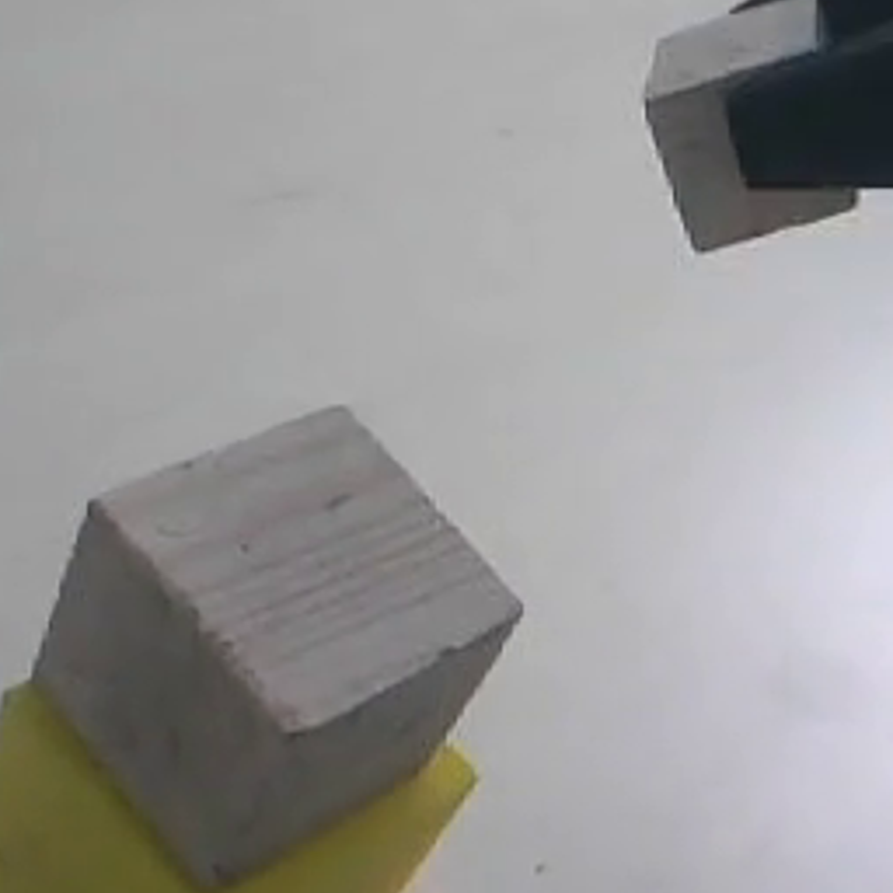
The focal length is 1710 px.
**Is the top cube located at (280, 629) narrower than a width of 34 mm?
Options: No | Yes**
No

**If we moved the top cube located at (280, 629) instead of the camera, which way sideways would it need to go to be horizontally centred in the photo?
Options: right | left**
right

